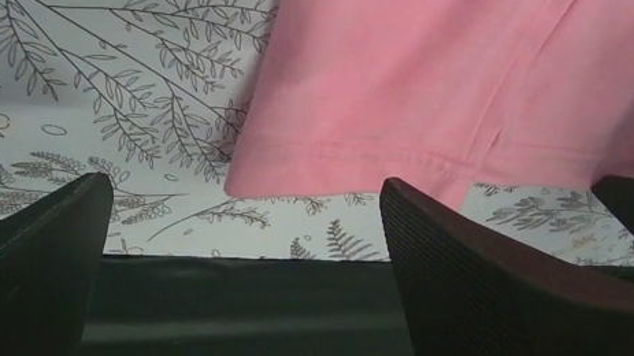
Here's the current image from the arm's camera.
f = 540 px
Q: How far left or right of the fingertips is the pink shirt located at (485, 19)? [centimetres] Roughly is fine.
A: 9 cm to the right
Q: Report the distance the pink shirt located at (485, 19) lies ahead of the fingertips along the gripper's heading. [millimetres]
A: Approximately 68 mm
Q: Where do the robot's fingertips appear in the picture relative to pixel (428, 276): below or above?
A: Above
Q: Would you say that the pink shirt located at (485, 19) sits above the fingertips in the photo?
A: Yes
